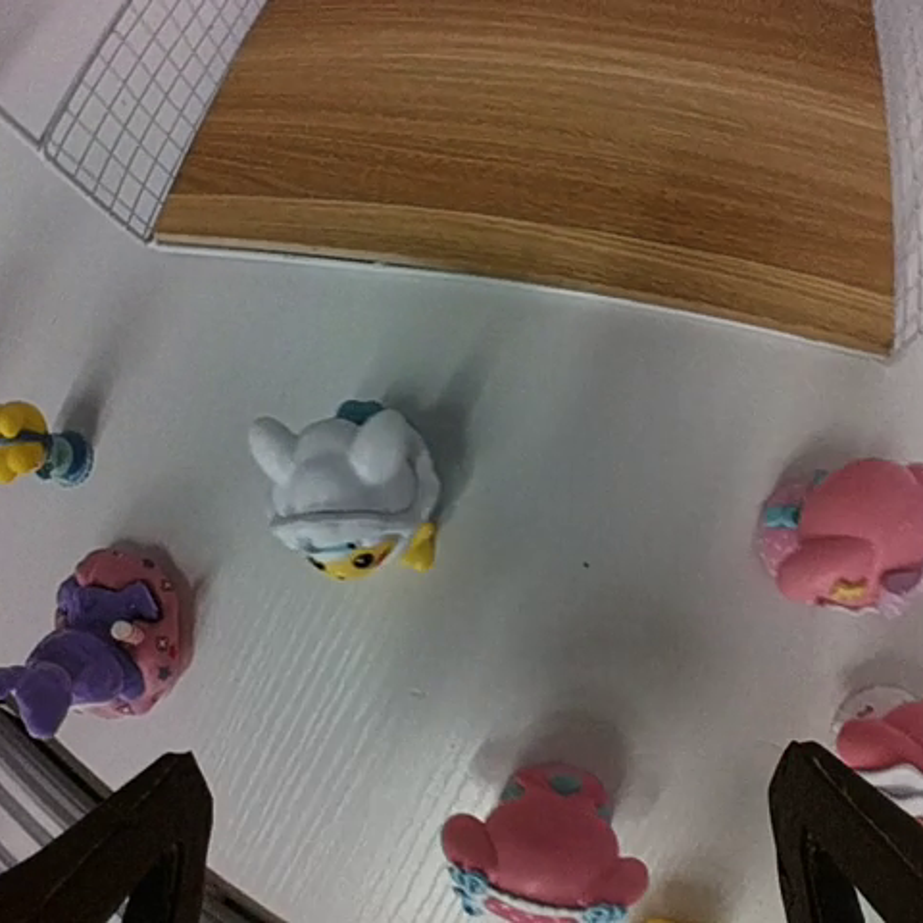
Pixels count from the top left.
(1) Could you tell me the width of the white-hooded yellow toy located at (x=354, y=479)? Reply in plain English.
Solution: The physical width of the white-hooded yellow toy located at (x=354, y=479) comes out to 4.6 centimeters.
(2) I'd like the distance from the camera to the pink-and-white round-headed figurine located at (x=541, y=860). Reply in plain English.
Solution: The scene depth at the pink-and-white round-headed figurine located at (x=541, y=860) is 14.6 centimeters.
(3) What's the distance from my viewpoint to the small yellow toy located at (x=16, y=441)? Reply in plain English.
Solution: Seen from the camera, the small yellow toy located at (x=16, y=441) lies at a depth of 19.9 centimeters.
